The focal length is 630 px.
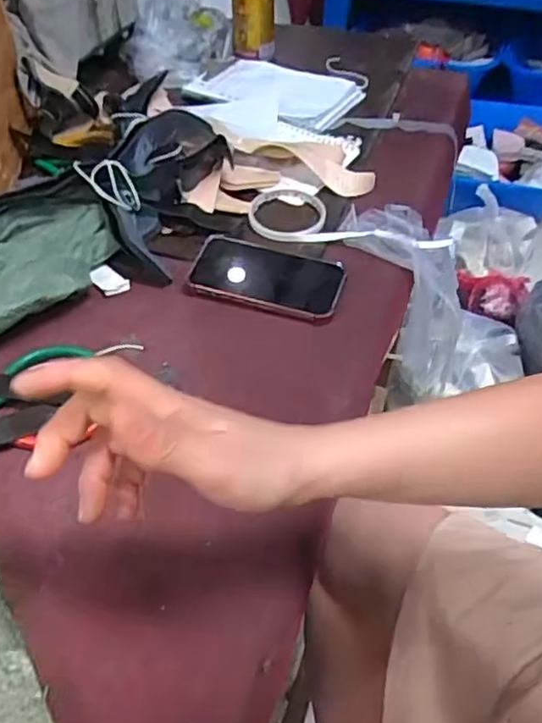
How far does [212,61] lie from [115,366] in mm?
829

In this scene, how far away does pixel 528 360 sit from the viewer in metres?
1.35

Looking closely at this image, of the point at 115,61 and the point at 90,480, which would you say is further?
the point at 115,61

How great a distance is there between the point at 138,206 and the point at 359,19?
179.5cm

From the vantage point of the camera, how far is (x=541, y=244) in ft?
5.45

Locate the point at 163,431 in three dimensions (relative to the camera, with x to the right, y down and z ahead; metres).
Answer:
(-0.047, 0.031, 0.276)

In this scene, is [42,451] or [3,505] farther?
[3,505]

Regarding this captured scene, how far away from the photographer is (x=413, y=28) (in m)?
2.31

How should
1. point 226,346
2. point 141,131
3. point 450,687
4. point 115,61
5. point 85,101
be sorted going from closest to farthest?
1. point 450,687
2. point 226,346
3. point 141,131
4. point 85,101
5. point 115,61

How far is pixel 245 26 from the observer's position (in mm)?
969

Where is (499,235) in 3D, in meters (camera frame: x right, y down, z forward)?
(0.592, -0.325, 1.652)

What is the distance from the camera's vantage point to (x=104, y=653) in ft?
1.29

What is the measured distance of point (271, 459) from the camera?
303 mm

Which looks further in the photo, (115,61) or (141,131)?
(115,61)

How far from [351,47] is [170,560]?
0.95 meters

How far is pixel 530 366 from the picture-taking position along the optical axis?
1365 millimetres

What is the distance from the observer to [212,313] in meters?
0.61

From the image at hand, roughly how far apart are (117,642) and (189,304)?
32.6cm

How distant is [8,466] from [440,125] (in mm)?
713

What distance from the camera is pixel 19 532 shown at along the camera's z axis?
0.45 metres

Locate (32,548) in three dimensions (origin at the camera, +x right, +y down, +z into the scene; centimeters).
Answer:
(-16.9, 13.2, 44.1)

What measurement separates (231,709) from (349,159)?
24.27 inches

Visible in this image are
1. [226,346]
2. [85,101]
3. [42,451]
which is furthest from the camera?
[85,101]
